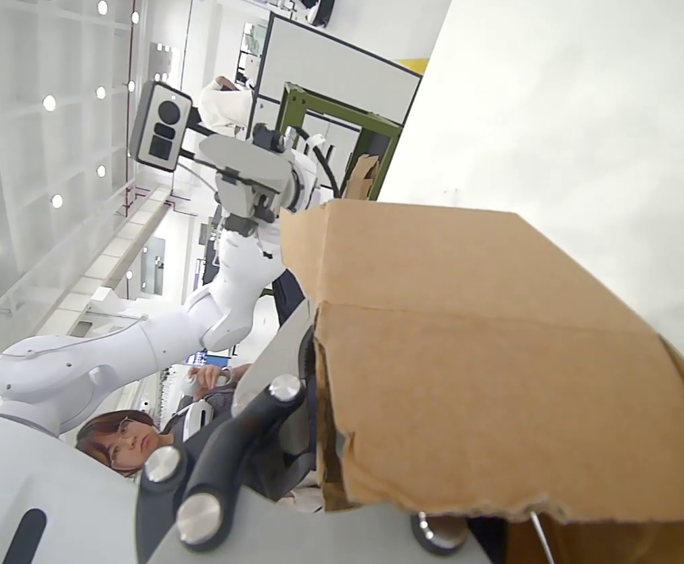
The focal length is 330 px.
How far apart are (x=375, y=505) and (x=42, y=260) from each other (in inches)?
281.89

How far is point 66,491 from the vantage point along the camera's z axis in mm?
289

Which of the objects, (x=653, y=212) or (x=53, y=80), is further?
(x=53, y=80)

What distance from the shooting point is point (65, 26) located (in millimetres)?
4666

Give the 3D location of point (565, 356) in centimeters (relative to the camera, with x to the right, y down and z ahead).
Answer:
(4.8, 1.6, 6.8)

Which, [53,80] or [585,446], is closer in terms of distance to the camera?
[585,446]

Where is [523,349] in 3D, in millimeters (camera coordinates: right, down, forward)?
(40, 15, 69)

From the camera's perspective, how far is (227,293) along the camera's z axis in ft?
1.749

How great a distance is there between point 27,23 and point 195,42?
288.3 centimetres

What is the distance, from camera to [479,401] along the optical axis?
0.064 meters

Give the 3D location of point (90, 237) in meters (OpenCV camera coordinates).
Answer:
(-4.919, -0.887, 5.984)

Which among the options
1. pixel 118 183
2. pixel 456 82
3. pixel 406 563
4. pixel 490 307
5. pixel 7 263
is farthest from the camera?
pixel 118 183

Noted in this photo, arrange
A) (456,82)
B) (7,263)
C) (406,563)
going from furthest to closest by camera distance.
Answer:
1. (7,263)
2. (456,82)
3. (406,563)

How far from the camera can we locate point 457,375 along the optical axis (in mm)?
67

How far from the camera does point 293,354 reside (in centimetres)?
9.8

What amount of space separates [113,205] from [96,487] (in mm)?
7977

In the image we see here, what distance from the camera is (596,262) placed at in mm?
236

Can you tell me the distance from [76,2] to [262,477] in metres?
7.835

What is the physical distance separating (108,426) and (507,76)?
117.8 centimetres

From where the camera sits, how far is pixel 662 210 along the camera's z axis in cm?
20.0

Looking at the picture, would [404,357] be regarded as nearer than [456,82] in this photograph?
Yes

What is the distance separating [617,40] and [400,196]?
0.330 meters

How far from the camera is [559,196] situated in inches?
10.81
